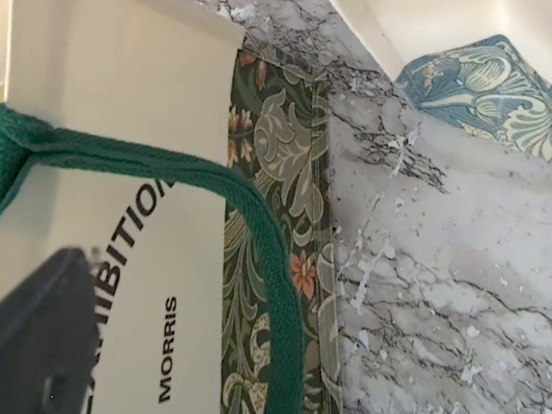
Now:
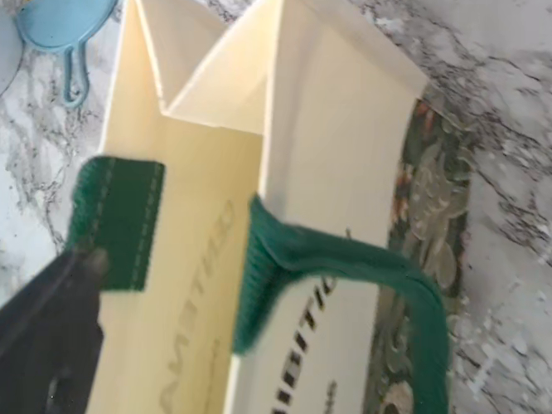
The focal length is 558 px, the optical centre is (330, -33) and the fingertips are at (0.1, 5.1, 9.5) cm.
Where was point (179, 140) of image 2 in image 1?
out of view
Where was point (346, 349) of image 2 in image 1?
[184, 269]
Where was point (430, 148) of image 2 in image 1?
[272, 97]
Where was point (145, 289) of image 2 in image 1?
out of view
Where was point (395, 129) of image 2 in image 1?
[216, 76]
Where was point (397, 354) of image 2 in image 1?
[259, 279]
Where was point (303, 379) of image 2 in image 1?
[125, 289]
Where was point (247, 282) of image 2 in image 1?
out of view
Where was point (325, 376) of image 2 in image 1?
[160, 291]
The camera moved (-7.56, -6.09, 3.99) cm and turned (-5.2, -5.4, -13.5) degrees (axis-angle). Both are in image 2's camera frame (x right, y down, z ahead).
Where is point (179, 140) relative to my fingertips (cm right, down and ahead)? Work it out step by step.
Same point in image 1: out of view, so can't triangulate
Estimated depth ≈ 21.2 cm
Right of the camera ≈ -5.7 cm
Down from the camera ≈ 6.1 cm
From the fingertips = (right, down, depth) − fingertips = (-5.7, 6.1, 21.2) − (0.1, 5.1, 9.5) = (-5.8, 1.0, 11.7) cm
Between the fingers? no
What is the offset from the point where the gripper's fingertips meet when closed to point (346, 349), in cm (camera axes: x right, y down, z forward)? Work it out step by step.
Same point in image 1: (184, 269)
Lens distortion: small
With the camera's turn undone = (184, 269) rotated by (5.2, 5.4, 13.5) degrees = (187, 167)
Parallax in y = 167 − 349 = -182 px
Pixels from centre = 167 − (-33) = 200 px
Depth = (focal length × move down − pixels from centre × move ahead) / parallax = (558 × (-6.09) − 200 × 3.99) / (-182) = (-3398.22 − 798) / (-182) = -4196.22 / (-182) = 23.1 cm
Right of the camera ≈ 0.6 cm
Down from the camera ≈ 14.8 cm
From the fingertips = (right, down, depth) − fingertips = (0.6, 14.8, 23.1) − (0.1, 5.1, 9.5) = (0.5, 9.7, 13.6) cm
Between the fingers? no
